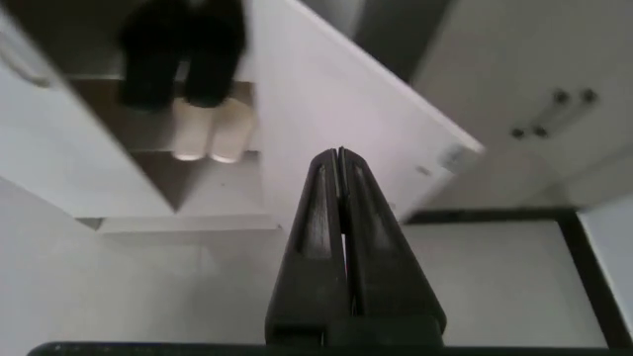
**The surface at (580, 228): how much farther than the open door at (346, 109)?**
About 77.1 cm.

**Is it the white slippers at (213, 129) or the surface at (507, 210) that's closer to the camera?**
The white slippers at (213, 129).

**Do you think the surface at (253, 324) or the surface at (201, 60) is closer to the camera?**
The surface at (201, 60).

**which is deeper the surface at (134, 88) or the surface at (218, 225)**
The surface at (218, 225).

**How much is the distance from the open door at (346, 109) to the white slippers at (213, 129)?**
About 48.9 cm.

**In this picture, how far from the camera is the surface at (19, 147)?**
About 57.0 cm.

